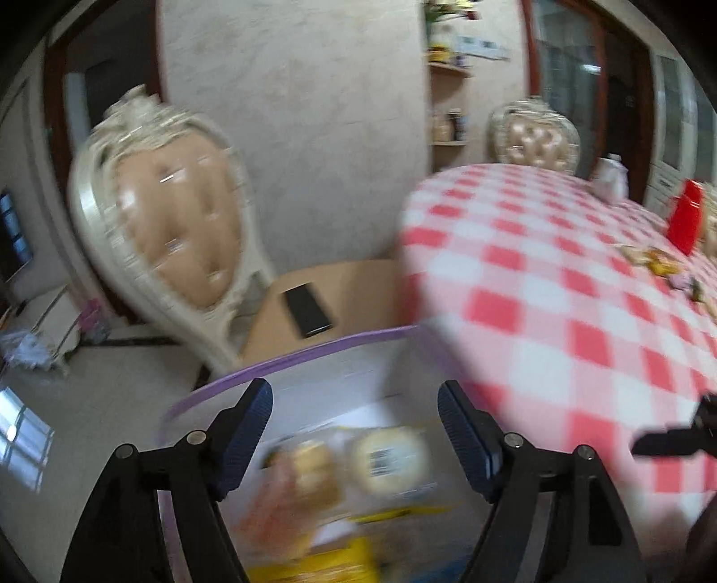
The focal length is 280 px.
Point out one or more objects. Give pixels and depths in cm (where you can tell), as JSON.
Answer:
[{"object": "black phone", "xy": [307, 310], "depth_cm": 60.5}, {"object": "red jug", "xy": [686, 220]}, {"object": "padded chair", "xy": [179, 233], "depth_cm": 39.7}]

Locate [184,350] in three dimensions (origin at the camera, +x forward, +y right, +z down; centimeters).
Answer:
(127.8, -91.3, 21.6)

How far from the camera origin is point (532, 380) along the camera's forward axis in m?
0.175

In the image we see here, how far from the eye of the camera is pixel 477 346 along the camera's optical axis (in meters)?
0.208

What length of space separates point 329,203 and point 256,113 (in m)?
0.476

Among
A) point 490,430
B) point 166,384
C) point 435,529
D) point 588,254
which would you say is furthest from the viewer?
point 166,384

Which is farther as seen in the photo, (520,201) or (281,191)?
(281,191)

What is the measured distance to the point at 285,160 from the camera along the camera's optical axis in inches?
36.13

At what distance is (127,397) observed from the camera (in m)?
1.040

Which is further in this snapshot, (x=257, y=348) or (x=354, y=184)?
(x=354, y=184)

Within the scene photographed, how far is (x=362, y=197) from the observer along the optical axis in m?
1.035

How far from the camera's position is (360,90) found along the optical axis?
29.67 inches

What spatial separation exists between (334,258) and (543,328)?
42.36 inches

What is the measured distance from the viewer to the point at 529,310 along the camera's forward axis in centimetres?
23.2

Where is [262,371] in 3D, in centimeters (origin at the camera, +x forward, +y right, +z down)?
(21.5, -7.5, 5.1)

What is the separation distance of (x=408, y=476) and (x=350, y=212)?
1.026m

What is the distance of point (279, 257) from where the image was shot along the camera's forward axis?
1207 mm

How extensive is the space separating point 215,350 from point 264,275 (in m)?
0.331
